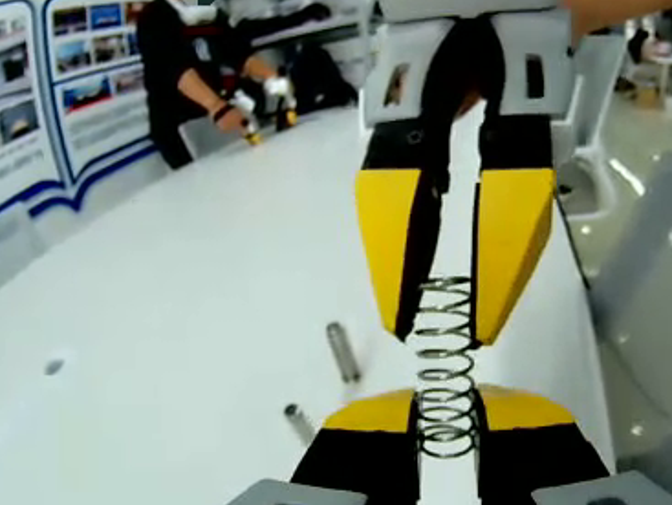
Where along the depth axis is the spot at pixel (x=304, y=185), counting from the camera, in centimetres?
Approximately 80 centimetres
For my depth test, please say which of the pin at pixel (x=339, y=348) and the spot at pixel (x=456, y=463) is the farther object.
The pin at pixel (x=339, y=348)
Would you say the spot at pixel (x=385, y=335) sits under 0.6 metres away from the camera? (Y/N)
Y
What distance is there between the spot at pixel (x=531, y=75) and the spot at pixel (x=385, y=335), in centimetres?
Approximately 28 centimetres
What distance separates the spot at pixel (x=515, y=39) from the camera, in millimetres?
Approximately 118 millimetres
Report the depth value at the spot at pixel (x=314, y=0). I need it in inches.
Approximately 82 inches
